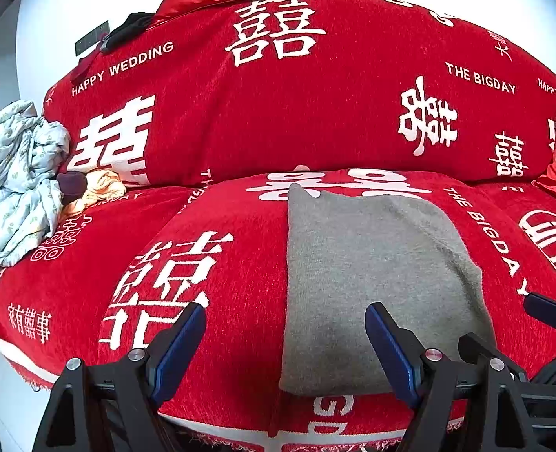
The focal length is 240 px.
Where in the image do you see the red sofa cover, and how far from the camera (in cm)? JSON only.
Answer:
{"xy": [224, 278], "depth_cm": 28.6}

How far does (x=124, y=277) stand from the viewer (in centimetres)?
33.7

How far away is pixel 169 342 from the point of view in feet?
0.263

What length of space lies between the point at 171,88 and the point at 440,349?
76.8 centimetres

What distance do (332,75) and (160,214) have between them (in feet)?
1.691

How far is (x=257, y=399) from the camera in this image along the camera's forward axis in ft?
0.628

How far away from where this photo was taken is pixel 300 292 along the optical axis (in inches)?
7.99

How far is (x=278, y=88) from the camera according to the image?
0.510 meters

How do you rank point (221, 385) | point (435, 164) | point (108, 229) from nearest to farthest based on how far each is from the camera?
point (221, 385), point (108, 229), point (435, 164)

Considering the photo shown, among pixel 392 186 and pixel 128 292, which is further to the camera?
pixel 392 186

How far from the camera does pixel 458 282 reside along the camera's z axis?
179 mm

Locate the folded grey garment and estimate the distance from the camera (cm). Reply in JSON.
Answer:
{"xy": [377, 286], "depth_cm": 19.5}

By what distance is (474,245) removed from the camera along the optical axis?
0.272 meters

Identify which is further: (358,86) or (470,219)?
(358,86)

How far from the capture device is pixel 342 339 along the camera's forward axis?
0.168 meters

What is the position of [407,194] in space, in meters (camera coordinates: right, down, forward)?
(0.256, -0.066, 0.430)

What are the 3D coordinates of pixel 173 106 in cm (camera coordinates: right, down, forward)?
(-28.5, -32.9, 55.9)

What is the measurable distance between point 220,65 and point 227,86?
73 millimetres

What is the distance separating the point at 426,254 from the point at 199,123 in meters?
0.571
